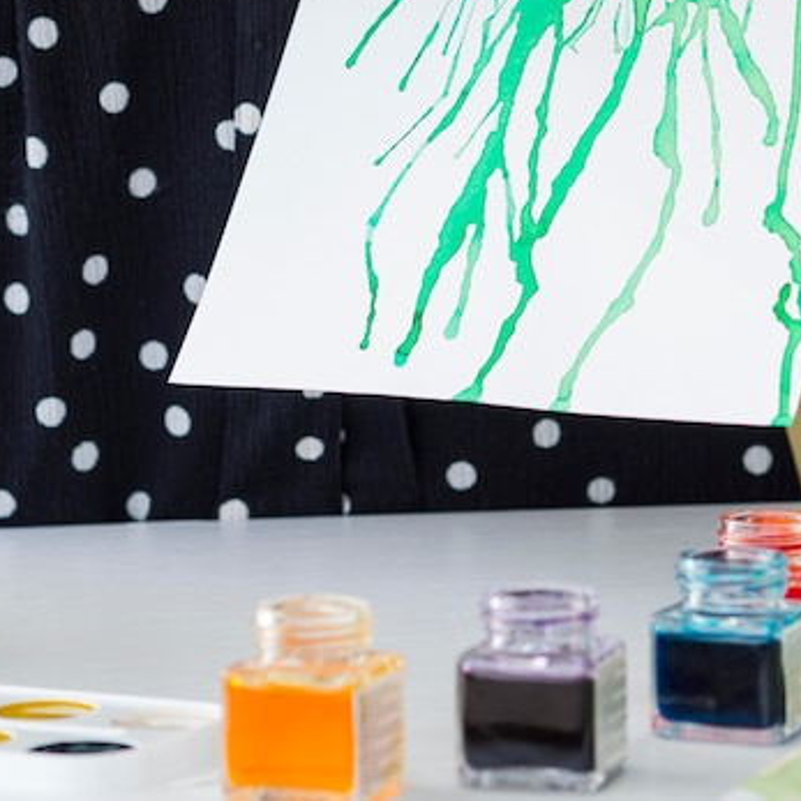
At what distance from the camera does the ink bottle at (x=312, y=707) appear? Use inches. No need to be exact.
37 inches
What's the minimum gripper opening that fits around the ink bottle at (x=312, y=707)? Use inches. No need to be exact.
2 inches
